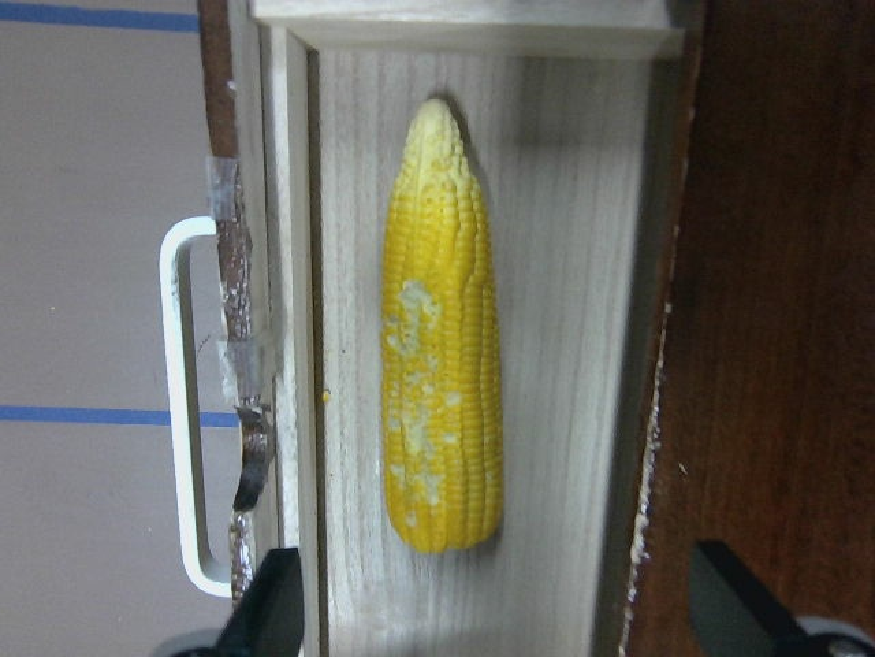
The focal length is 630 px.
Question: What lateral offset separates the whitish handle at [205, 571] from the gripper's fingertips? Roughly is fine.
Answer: 118 millimetres to the left.

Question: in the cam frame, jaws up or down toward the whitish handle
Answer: Down.

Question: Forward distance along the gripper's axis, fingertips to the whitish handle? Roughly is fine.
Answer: Roughly 113 millimetres.

